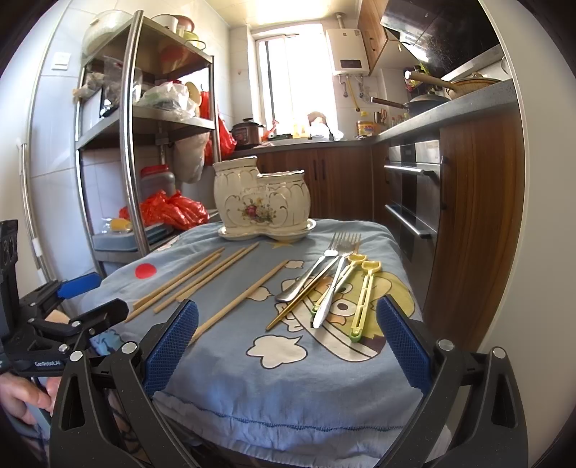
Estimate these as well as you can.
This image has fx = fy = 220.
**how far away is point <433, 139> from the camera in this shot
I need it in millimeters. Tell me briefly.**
It's roughly 527 mm from the lens.

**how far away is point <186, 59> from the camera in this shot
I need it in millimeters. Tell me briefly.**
It's roughly 715 mm from the lens.

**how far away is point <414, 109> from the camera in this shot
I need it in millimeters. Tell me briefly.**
It's roughly 884 mm from the lens.

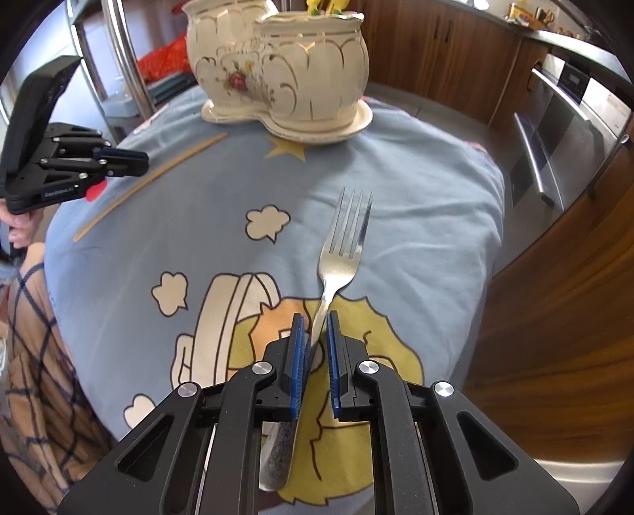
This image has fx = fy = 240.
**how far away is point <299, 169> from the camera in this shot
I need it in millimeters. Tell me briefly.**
It's roughly 184 mm from the lens.

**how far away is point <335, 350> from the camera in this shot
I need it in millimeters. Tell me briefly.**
It's roughly 91 mm from the lens.

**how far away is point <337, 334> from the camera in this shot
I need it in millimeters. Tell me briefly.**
It's roughly 98 mm from the lens.

